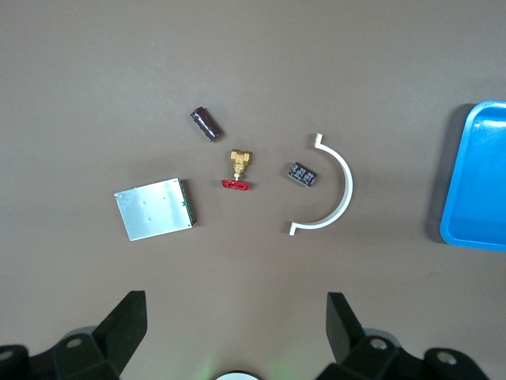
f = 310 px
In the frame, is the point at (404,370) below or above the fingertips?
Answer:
Below.
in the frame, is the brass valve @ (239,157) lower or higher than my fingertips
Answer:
Higher.
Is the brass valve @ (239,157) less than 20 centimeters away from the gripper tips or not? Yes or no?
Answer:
No.
